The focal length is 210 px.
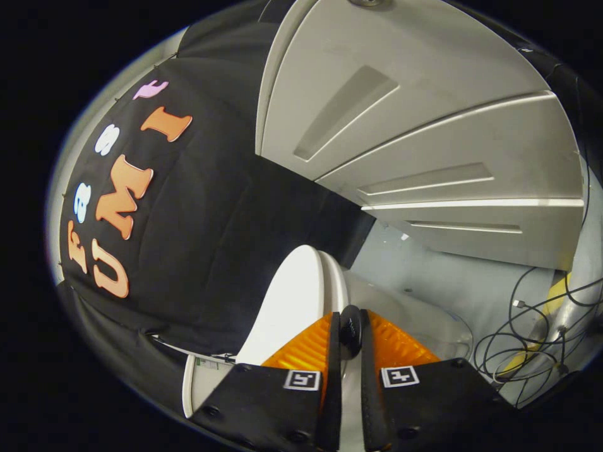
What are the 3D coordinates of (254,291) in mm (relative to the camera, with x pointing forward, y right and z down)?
(1123, -288, 426)

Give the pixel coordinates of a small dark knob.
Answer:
[350, 328]

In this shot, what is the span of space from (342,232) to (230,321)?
0.96 meters

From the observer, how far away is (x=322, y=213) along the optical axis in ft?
3.73

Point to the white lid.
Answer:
[290, 302]

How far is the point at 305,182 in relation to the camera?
1.06 m

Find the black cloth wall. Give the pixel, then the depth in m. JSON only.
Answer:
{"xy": [202, 238], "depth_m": 0.952}

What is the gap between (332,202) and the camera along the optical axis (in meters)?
1.14

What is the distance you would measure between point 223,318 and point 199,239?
58.7cm

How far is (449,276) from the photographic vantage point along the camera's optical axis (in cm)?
39.5

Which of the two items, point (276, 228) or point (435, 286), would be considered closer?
point (435, 286)

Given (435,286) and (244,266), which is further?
(244,266)

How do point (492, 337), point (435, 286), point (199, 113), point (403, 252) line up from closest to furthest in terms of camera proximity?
point (492, 337) → point (435, 286) → point (403, 252) → point (199, 113)

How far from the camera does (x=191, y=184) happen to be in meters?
0.88

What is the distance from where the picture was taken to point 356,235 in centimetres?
125.1

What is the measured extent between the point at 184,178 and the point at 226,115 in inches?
15.60

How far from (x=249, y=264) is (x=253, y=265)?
0.03m

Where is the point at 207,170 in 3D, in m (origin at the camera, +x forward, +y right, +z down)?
(0.890, -0.462, -0.298)

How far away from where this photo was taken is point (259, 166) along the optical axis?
0.96m

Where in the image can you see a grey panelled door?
(417, 137)

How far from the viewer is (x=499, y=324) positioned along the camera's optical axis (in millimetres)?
210
